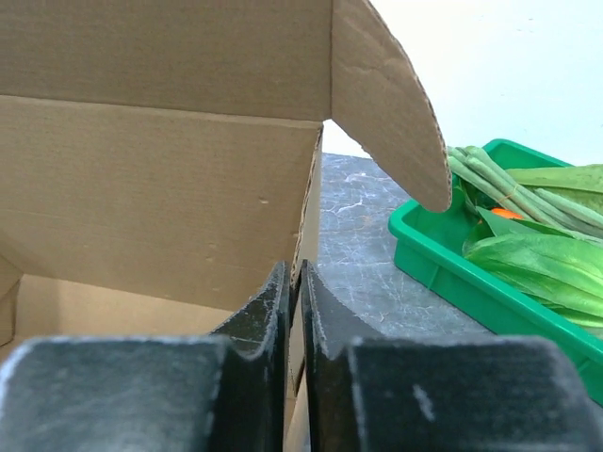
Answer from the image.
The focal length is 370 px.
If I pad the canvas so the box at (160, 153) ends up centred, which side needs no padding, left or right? Right.
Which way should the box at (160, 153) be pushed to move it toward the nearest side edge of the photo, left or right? Left.
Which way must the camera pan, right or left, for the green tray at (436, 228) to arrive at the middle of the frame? Right.
